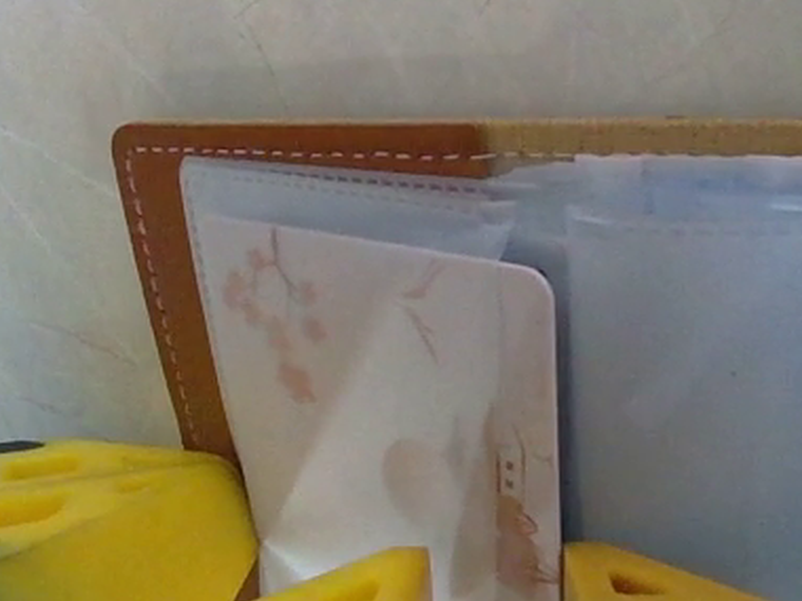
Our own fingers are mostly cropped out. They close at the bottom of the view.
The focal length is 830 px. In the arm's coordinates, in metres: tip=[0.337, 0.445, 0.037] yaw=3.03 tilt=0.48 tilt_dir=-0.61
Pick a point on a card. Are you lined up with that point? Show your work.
Card: pixel (425, 403)
Going straight down, the gripper lands at: (548, 516)
Gap right in the image: about -0.020 m
Gap up in the image: about 0.011 m
Image right, in the arm's axes = (cos(yaw), sin(yaw)) = (cos(3.03), sin(3.03)) = (-0.994, 0.111)
Image up, in the arm's axes = (-sin(yaw), cos(yaw)) = (-0.111, -0.994)
Move = gap right * image right + gap up * image up = -0.020 * (-0.994, 0.111) + 0.011 * (-0.111, -0.994) = (0.019, -0.013) m
Goal = tip + move = (0.337, 0.445) + (0.019, -0.013) = (0.356, 0.432) m
Length of the move = sqrt(0.019^2 + (-0.013)^2) = 0.023 m
Lined up (within 0.02 m)? 0.023 >= 0.02, so no
